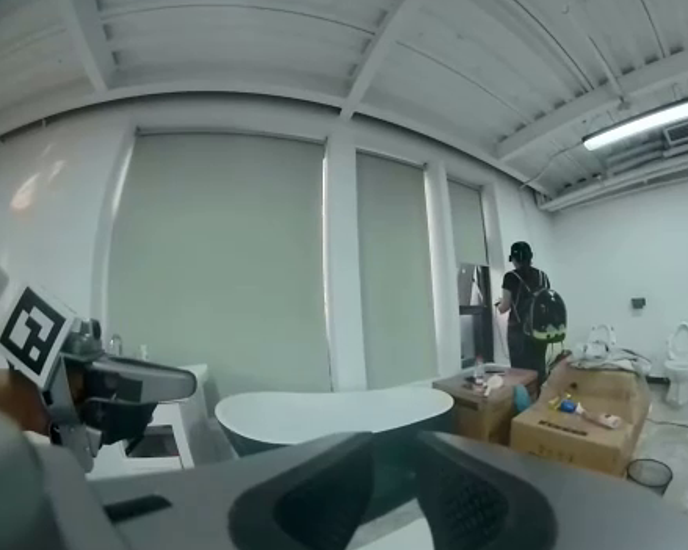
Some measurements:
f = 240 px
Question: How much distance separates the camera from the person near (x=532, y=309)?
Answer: approximately 1.4 metres

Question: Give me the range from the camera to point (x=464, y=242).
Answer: approximately 2.4 metres

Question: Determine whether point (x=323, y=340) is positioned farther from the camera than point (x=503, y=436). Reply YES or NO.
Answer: YES

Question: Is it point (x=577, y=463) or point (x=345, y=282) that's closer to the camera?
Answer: point (x=577, y=463)

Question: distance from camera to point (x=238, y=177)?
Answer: approximately 1.8 metres

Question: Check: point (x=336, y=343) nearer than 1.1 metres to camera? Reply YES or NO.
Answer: NO

